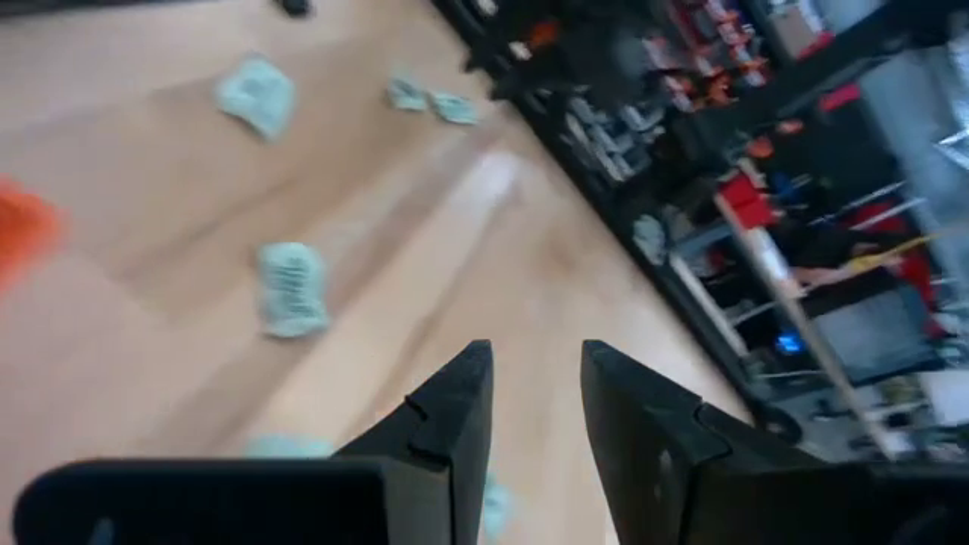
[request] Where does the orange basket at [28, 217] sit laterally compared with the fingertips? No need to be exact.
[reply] That's 13cm to the left.
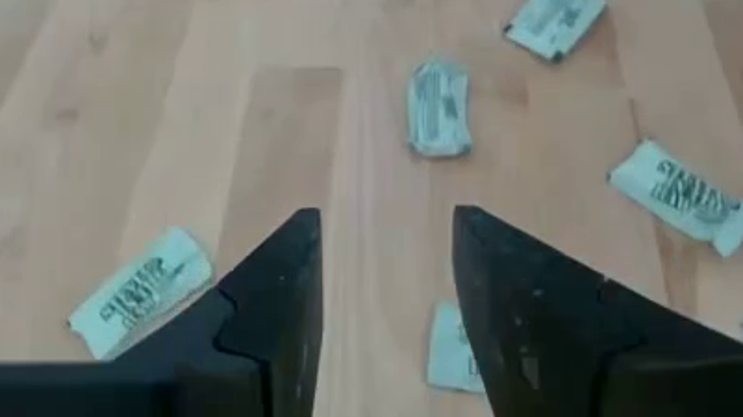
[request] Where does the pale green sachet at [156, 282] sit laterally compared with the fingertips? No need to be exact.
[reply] That's 9cm to the left.
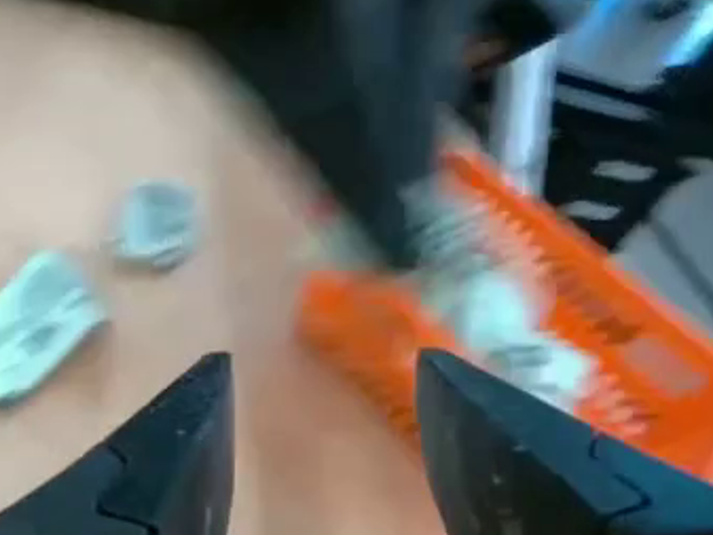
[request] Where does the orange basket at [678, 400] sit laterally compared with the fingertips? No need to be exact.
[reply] That's 15cm to the right.
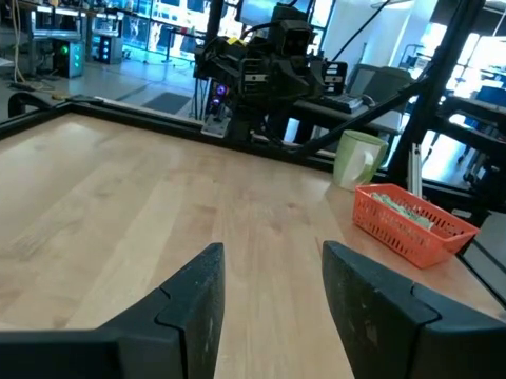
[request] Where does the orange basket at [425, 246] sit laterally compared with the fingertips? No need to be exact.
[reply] That's 23cm to the right.
